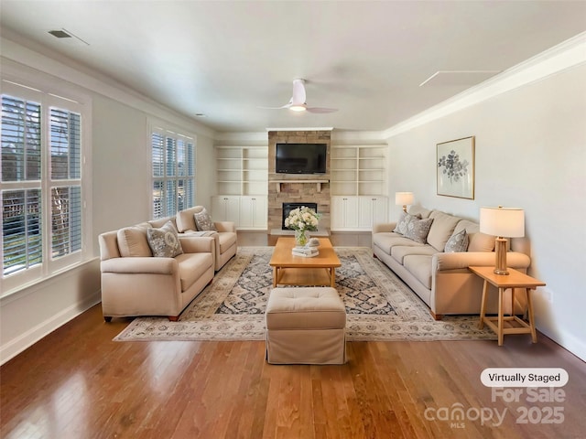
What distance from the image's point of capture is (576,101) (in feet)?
9.23

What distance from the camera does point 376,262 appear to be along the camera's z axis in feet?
18.4

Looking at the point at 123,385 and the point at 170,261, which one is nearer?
the point at 123,385

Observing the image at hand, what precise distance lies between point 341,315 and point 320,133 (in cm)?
638

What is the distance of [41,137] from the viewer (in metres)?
3.04

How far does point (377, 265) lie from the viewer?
539 centimetres

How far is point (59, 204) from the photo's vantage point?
327 cm

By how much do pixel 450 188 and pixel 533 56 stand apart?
2275mm

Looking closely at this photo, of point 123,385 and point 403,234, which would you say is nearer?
point 123,385

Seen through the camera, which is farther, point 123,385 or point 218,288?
point 218,288

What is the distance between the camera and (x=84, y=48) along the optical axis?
9.93 feet

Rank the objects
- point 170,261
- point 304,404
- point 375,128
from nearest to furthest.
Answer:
point 304,404
point 170,261
point 375,128

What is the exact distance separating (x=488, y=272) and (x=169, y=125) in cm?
539

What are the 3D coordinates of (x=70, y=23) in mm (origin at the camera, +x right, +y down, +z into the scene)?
(-1717, -1513, 2520)

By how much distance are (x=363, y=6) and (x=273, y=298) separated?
7.53 ft

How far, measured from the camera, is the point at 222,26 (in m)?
2.58

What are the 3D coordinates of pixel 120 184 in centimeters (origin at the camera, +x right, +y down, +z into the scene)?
(-229, -47, 434)

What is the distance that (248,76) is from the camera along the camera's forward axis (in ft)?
12.6

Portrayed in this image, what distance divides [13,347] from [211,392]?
5.95ft

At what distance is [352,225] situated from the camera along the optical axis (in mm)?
8648

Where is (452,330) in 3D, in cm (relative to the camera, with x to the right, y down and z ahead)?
(155, 108, 318)

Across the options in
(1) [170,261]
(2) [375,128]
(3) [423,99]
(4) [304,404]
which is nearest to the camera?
(4) [304,404]

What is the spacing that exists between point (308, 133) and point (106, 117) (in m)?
5.07
